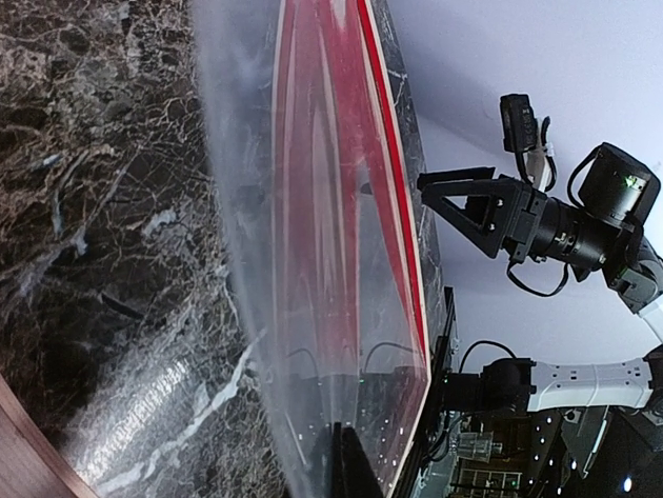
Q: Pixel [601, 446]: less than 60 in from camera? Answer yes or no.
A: yes
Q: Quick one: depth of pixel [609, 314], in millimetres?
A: 562 mm
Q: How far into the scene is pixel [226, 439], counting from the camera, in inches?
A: 5 in
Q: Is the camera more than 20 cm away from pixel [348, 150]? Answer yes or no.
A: yes
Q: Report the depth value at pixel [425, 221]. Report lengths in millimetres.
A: 477 mm
